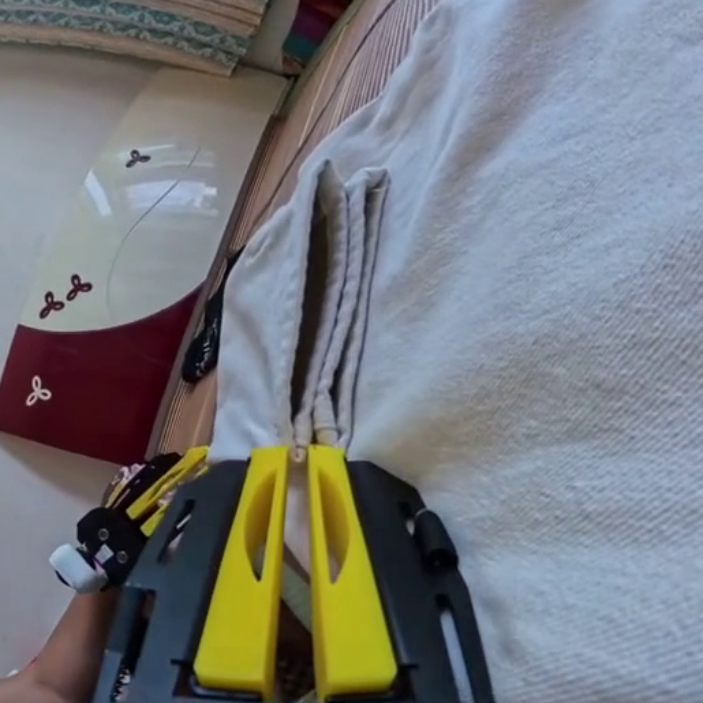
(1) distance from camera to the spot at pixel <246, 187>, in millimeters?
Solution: 1923 millimeters
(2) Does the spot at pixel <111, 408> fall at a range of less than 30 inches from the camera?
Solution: no
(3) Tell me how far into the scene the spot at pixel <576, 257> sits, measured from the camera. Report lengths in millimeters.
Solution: 120 millimeters
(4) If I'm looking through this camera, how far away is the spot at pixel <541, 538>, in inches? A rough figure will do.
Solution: 4 inches
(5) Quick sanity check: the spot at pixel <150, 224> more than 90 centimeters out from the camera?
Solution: yes
